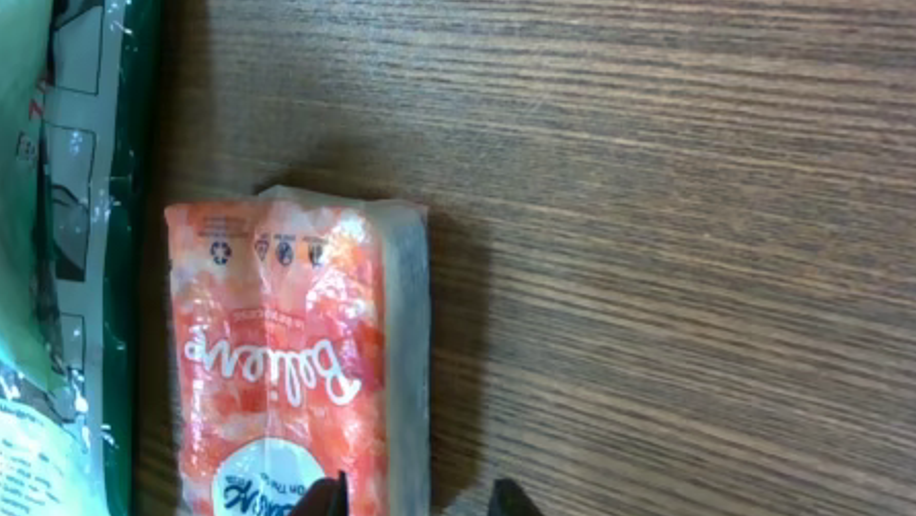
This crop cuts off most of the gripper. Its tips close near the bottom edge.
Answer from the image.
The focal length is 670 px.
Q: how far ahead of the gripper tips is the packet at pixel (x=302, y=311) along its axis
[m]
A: 0.039
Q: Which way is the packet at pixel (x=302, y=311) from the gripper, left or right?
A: left
